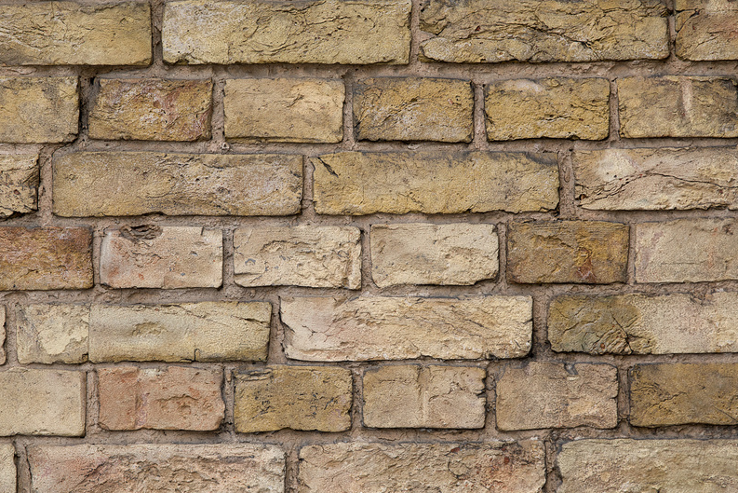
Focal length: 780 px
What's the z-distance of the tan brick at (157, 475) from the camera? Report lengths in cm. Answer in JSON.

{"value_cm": 77.6}

